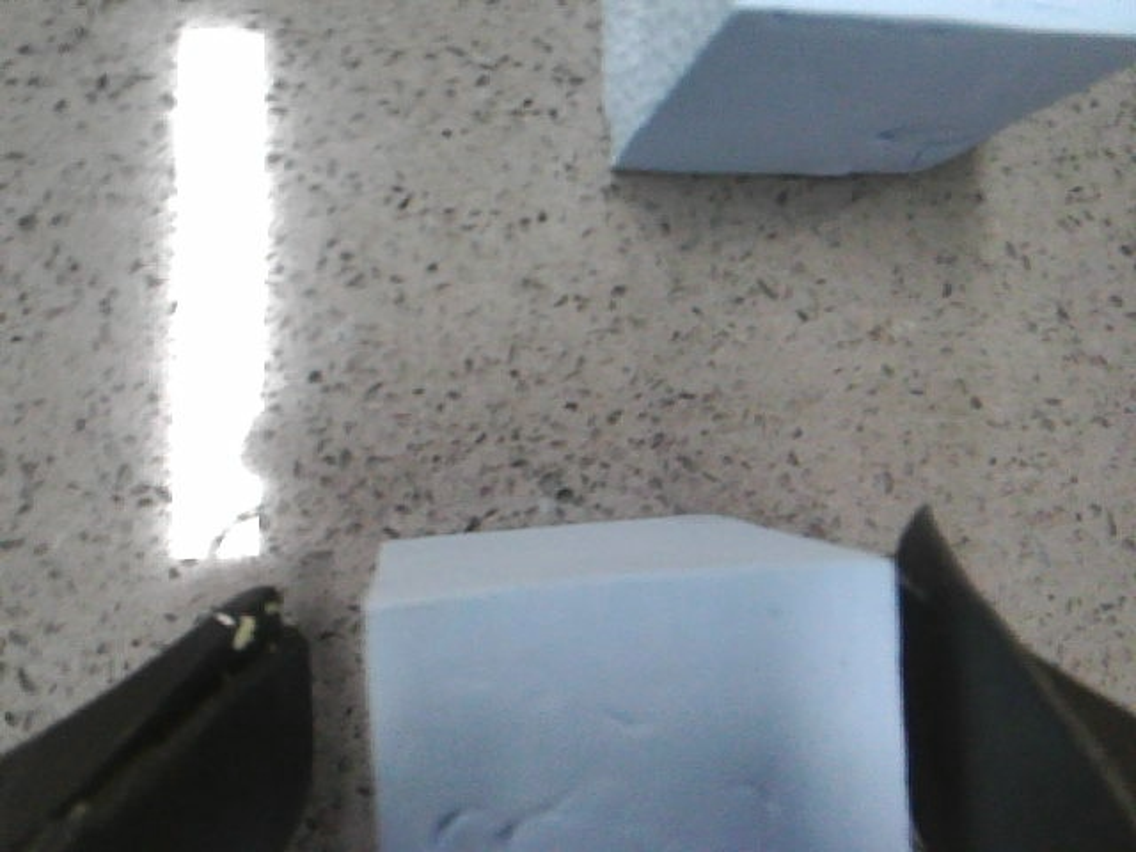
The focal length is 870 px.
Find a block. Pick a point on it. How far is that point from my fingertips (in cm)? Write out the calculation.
Where the fingertips would meet: pixel (584, 645), depth: about 11.7 cm
Block: pixel (787, 87), depth: about 12.0 cm
Forward = object depth - fingertip depth = 12.0 - 11.7 = 0.3 cm
Right of the fingertips: about 2.8 cm
Down from the fingertips: about -7.5 cm
Straight-line distance = sqrt(forward^2 + right^2 + down^2) = sqrt(0.3^2 + 2.8^2 + (-7.5)^2) = 8.0 cm
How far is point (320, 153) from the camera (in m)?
0.145
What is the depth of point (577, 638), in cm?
9.2
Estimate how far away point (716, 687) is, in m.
0.095
